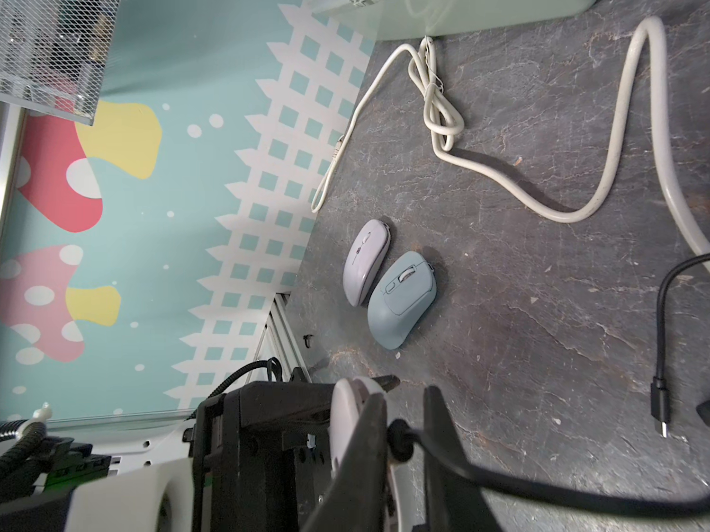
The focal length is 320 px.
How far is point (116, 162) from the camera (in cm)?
49.0
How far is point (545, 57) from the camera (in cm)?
27.9
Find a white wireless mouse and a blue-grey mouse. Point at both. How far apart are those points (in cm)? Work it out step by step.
White wireless mouse: at (372, 241), depth ≈ 40.0 cm
Blue-grey mouse: at (404, 292), depth ≈ 31.9 cm
Offset in the image plane ≈ 6.1 cm
Depth offset = 40.0 − 31.9 = 8.1 cm
Straight-line distance = √(offset in the image plane² + depth offset²) = √(6.1² + 8.1²) = 10.1 cm
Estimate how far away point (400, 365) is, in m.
0.34
